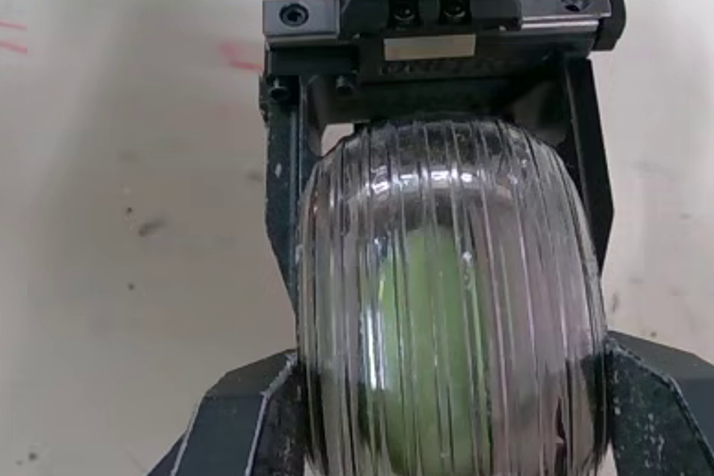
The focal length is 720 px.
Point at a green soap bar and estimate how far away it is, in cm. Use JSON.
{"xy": [426, 344], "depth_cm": 8.6}
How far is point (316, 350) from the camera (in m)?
0.093
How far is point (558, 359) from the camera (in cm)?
8.9
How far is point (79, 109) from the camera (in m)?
0.250
